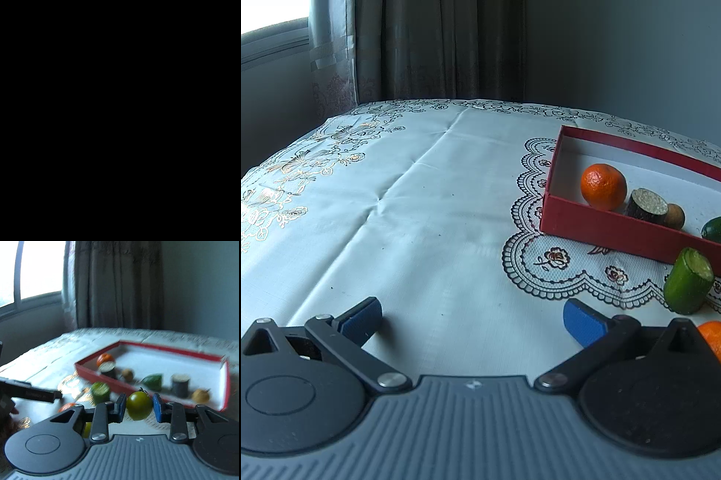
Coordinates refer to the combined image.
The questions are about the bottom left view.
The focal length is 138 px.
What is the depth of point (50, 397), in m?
0.171
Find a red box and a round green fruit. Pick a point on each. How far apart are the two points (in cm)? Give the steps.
Red box: pixel (177, 350), depth ≈ 34.5 cm
Round green fruit: pixel (139, 406), depth ≈ 12.1 cm
Difference across the image ≈ 12.2 cm
Depth difference = 34.5 − 12.1 = 22.4 cm
Distance = √(difference across the image² + depth difference²) = √(12.2² + 22.4²) = 25.5 cm
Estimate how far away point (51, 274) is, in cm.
69.1
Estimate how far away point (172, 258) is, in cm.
97.0
